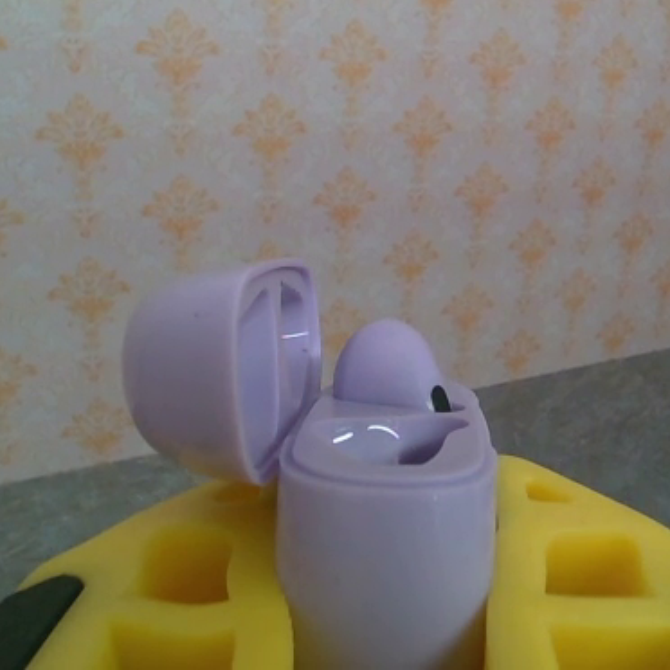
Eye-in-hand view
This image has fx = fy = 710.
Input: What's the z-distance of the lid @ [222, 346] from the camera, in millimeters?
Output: 61
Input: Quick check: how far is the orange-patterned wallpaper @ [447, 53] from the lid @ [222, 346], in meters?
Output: 0.593
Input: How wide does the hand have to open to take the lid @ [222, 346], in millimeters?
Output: 19
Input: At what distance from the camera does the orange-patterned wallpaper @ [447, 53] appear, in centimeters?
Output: 62.3
